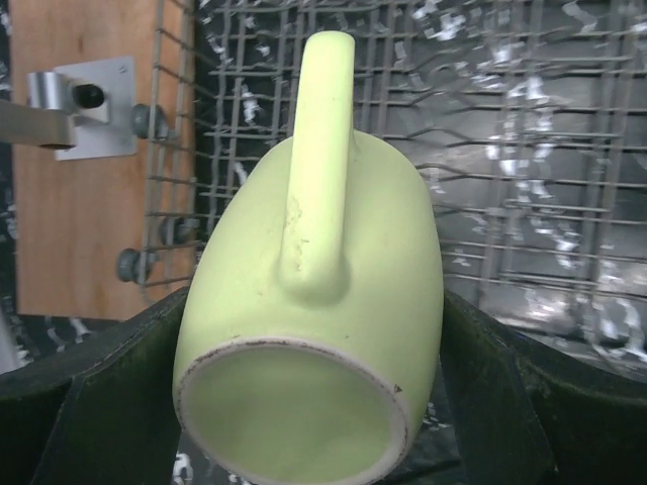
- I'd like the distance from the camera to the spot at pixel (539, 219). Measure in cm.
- 35.5 centimetres.
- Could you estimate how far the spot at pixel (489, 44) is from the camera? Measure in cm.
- 36.1 centimetres.
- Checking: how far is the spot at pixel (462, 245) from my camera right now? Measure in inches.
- 14.6 inches.
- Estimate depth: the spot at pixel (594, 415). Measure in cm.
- 6.4 centimetres.
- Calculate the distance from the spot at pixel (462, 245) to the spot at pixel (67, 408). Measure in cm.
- 34.3 centimetres.
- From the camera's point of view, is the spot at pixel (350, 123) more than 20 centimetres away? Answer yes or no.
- No.
